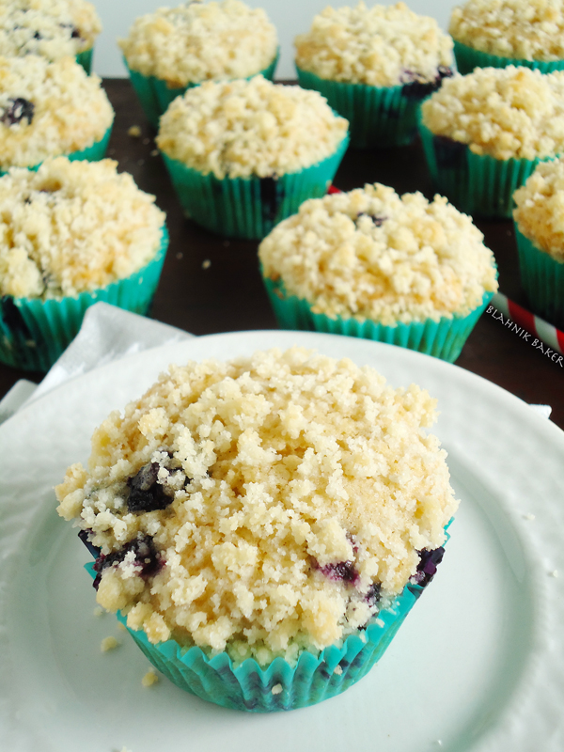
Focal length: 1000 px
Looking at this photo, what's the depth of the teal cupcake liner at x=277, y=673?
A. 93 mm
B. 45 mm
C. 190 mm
C
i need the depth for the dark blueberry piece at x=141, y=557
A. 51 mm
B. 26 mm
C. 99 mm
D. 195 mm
D
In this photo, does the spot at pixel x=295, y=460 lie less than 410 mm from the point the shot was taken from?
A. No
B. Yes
B
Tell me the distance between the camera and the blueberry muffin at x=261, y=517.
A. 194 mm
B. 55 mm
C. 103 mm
A
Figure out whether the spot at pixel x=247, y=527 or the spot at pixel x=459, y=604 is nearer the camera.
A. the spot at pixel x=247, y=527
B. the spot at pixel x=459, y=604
A
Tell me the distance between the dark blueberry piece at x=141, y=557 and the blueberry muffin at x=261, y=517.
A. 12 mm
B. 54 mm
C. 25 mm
C
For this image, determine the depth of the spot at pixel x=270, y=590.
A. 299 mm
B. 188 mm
B
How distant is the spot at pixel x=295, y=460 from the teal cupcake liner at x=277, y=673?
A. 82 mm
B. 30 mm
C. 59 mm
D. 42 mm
D
